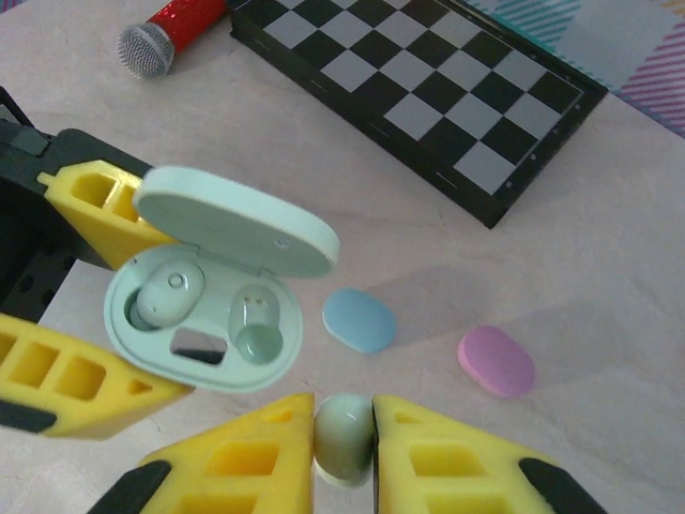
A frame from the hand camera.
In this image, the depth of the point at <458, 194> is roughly 38.4 cm.
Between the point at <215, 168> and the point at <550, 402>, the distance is 35.5 cm.
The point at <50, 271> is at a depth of 16.5 cm.
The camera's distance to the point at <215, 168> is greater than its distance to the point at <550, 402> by 7.1 cm.
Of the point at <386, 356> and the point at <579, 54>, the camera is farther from the point at <579, 54>.
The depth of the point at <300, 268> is 13.0 cm.
